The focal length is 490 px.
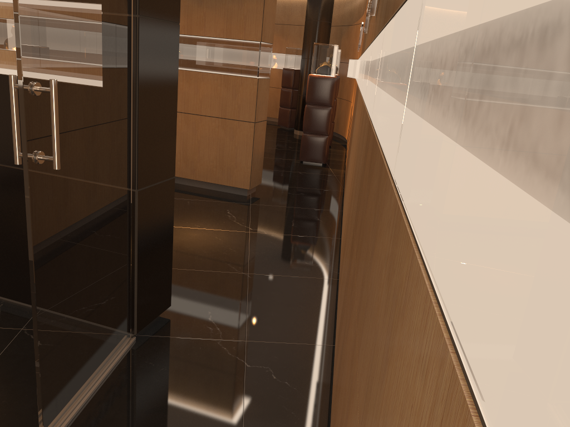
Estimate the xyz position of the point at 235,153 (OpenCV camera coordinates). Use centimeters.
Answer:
(-61, -74, 607)

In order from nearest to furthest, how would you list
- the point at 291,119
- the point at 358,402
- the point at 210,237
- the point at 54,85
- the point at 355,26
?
the point at 358,402
the point at 54,85
the point at 210,237
the point at 355,26
the point at 291,119

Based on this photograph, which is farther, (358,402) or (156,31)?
(156,31)

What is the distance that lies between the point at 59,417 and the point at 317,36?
1040 cm

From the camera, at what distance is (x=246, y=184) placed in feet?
20.1

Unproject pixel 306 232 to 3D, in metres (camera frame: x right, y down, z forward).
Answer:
(0.23, 0.20, 5.11)

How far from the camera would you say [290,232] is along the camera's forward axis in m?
5.06

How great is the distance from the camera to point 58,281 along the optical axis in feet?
6.66

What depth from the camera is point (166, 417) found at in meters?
2.35

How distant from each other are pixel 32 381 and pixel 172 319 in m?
0.90

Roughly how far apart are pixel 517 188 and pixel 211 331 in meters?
2.95

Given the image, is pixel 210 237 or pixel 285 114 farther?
pixel 285 114

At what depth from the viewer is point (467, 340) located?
1.30 ft

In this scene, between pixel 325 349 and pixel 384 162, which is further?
pixel 325 349

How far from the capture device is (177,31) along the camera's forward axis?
8.99ft

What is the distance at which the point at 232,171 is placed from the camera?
6146 millimetres

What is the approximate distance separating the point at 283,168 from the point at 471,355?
25.4 feet

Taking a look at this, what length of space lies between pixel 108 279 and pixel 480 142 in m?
2.36

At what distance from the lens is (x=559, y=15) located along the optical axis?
0.30 m

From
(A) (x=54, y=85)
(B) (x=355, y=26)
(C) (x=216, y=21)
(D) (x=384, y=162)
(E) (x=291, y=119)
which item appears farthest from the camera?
(E) (x=291, y=119)

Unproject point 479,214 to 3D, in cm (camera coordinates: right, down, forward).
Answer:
(16, 0, 41)

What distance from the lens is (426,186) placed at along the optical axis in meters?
0.66

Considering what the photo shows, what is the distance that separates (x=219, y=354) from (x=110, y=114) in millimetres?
1478
